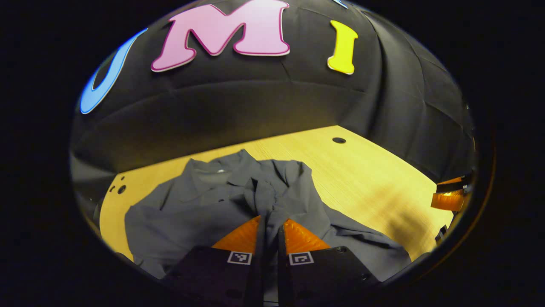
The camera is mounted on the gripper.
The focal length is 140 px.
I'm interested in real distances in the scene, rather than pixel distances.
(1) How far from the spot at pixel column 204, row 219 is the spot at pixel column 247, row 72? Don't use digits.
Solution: thirty-eight centimetres
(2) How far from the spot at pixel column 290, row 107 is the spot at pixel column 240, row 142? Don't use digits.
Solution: twenty-one centimetres
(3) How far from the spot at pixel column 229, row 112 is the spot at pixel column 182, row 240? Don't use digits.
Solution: thirty-seven centimetres
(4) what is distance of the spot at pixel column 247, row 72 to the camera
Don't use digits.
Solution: twenty-eight centimetres
